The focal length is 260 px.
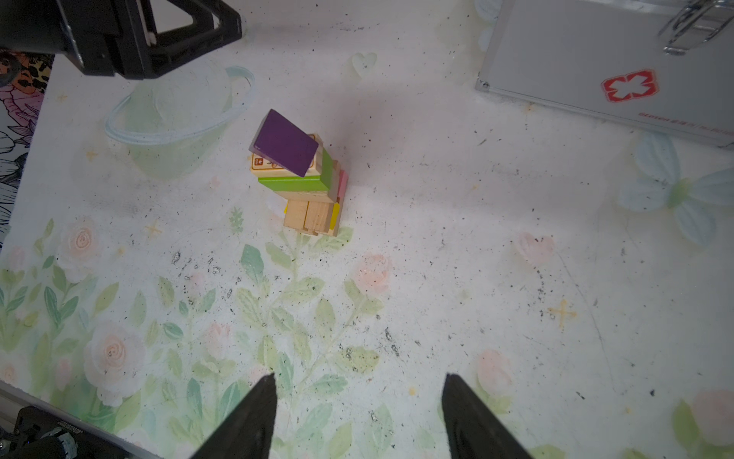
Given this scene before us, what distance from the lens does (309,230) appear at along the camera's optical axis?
294 mm

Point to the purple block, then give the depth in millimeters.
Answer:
(286, 142), 194 millimeters

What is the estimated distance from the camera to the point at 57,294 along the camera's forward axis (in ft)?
1.345

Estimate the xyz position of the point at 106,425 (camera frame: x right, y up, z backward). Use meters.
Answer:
(-0.362, -0.241, -0.365)

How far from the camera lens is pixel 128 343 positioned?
1.218 ft

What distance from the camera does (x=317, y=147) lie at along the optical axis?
0.683 feet

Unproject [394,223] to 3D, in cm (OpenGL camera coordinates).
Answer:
(4.2, 2.2, -30.7)

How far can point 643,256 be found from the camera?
0.253 m

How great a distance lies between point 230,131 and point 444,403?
1.341 feet

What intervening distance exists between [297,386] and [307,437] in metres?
0.054

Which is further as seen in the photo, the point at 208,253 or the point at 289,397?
the point at 208,253

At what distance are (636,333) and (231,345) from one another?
1.463 ft

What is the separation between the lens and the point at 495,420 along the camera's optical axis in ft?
0.232

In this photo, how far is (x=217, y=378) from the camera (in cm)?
33.5

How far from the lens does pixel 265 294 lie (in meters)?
0.333

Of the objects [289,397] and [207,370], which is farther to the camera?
[207,370]

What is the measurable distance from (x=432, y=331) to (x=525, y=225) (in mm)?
147

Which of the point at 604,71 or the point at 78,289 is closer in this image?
the point at 604,71
